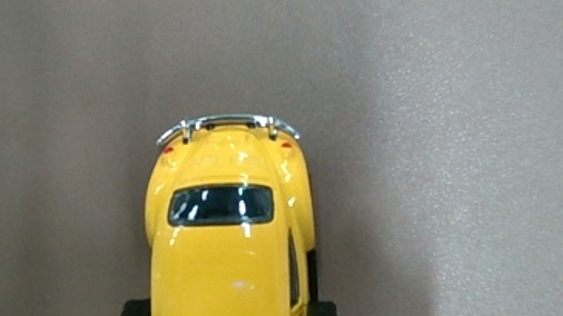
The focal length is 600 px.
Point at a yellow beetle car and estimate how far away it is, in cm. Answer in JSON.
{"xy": [229, 210], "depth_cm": 14.3}
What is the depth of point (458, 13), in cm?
17.5
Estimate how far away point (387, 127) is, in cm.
17.5
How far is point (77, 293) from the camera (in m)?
0.18
